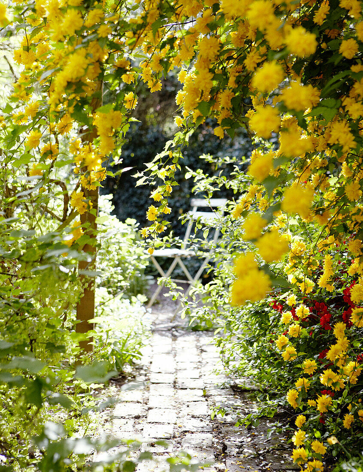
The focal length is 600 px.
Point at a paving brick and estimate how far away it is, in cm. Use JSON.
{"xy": [193, 425], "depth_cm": 284.0}
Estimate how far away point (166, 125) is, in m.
5.57
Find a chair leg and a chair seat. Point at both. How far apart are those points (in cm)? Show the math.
Chair leg: pixel (192, 282), depth ≈ 395.0 cm
Chair seat: pixel (173, 252), depth ≈ 420.9 cm
Gap in the image plane ≈ 22.4 cm
Depth gap = 420.9 - 395.0 = 25.9 cm
Distance = √(gap in the image plane² + depth gap²) = √(22.4² + 25.9²) = 34.2 cm
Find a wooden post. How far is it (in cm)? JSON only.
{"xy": [89, 249], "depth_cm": 296.0}
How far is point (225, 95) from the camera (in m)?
2.21
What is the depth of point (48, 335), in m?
2.25
